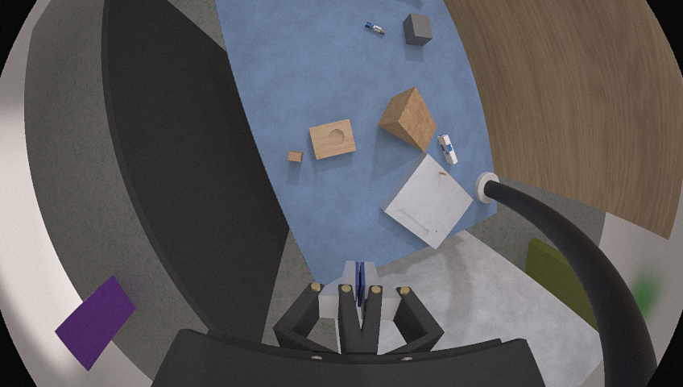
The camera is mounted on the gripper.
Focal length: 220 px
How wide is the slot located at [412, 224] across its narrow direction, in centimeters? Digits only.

2.4

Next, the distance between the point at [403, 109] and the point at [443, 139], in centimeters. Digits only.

19.3

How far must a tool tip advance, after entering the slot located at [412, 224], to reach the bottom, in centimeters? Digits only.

0.6

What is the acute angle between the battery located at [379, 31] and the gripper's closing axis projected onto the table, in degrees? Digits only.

19

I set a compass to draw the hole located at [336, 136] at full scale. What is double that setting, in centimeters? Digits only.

3.3

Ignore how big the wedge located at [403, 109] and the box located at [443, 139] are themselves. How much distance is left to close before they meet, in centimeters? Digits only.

1.3

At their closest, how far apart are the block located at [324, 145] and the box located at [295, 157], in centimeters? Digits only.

2.5

